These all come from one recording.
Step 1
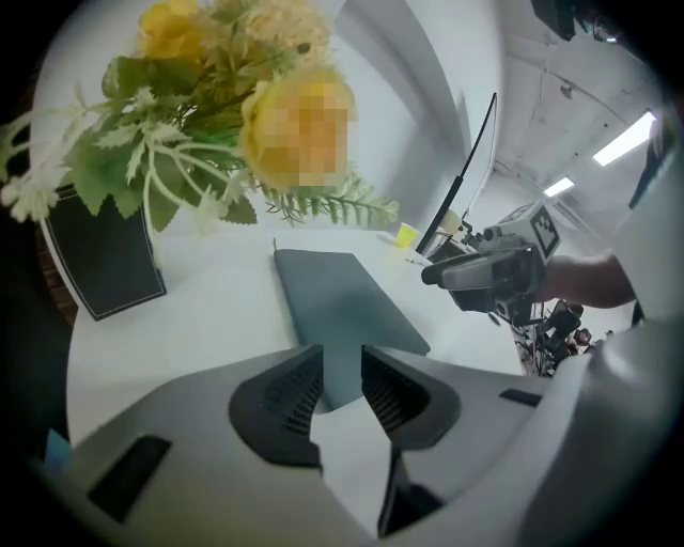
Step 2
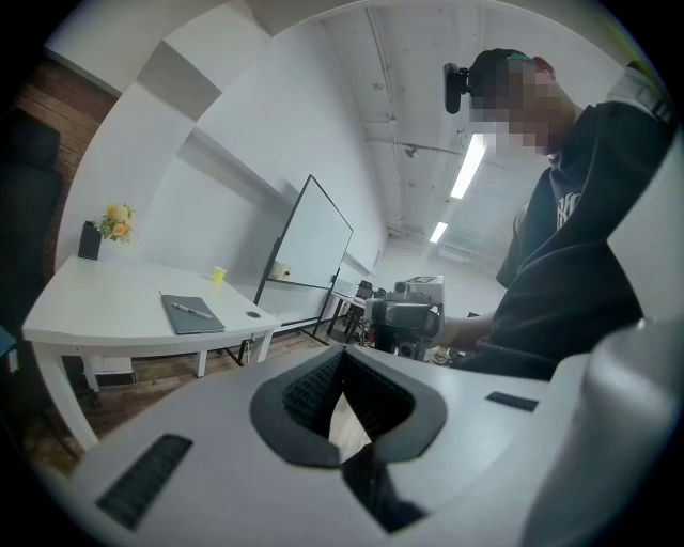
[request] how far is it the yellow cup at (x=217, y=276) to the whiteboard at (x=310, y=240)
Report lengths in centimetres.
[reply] approximately 84.2 cm
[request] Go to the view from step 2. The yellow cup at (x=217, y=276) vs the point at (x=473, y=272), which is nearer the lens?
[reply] the yellow cup at (x=217, y=276)
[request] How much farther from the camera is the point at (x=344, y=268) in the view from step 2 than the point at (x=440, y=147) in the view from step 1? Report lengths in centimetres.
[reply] 215.8 cm
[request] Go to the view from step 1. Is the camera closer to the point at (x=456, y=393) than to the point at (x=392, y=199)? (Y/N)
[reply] Y
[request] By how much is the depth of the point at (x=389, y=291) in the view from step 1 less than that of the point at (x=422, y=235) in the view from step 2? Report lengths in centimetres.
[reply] 414.9 cm
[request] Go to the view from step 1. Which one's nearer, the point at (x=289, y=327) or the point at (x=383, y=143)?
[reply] the point at (x=289, y=327)
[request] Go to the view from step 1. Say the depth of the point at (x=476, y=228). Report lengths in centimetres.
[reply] approximately 353.2 cm
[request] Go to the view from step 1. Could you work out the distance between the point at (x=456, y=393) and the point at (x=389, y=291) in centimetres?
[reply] approximately 25.5 cm
